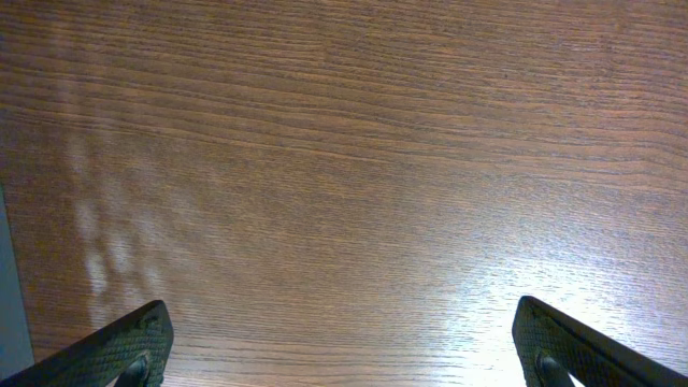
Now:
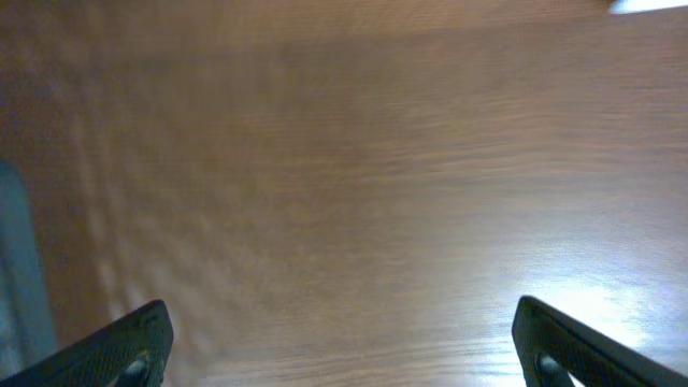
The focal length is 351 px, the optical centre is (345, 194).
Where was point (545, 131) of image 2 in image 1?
[649, 140]
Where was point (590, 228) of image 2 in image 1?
[663, 260]
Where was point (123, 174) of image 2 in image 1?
[117, 99]
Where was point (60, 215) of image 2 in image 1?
[31, 137]
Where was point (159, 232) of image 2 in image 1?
[156, 179]
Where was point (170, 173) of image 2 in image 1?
[178, 109]
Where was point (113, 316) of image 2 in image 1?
[89, 267]
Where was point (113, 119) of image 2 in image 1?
[111, 24]
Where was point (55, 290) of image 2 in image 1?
[19, 226]
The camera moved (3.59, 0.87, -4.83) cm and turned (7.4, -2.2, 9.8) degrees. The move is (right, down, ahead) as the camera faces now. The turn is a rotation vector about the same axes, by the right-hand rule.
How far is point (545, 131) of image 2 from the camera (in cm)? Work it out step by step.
Match in image 1: (649, 140)
Lens distortion: small
Corrected for the turn = (649, 140) rotated by (-7.4, 2.2, -9.8) degrees = (656, 132)
Disparity in x = 656 - 545 = 111 px
Pixels from centre = 656 - 345 = 311 px
Depth = (focal length × move right - pixels from centre × move ahead) / disparity = (351 × 3.59 - 311 × (-4.83)) / 111 = (1260.09 - (-1502.13)) / 111 = 2762.22 / 111 = 24.9 cm
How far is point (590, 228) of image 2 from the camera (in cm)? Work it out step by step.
Match in image 1: (663, 260)
Lens distortion: small
Corrected for the turn = (663, 260) rotated by (-7.4, 2.2, -9.8) degrees = (708, 251)
Disparity in x = 708 - 590 = 118 px
Pixels from centre = 708 - 345 = 363 px
Depth = (focal length × move right - pixels from centre × move ahead) / disparity = (351 × 3.59 - 363 × (-4.83)) / 118 = (1260.09 - (-1753.29)) / 118 = 3013.38 / 118 = 25.5 cm
